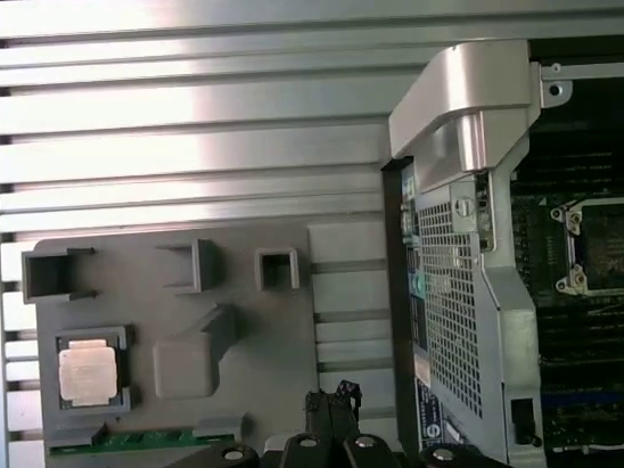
Measured from the camera, the motherboard socket near x=620, y=240 is 35.3 centimeters away.
By my estimate, point x=543, y=145 is 35.4 centimeters from the camera.
Relative to the camera, point x=118, y=6 sits at a depth of 36.4 centimeters.
In this image, the depth of point x=38, y=377 is roughly 35.3 centimeters.
Of point x=584, y=55 and point x=610, y=322, the lower depth value goes to point x=584, y=55.
The camera sees point x=71, y=24 at a depth of 36.3 centimeters.
The Euclidean distance from the motherboard socket near x=620, y=240 to point x=118, y=6 measures 44.2 centimeters.
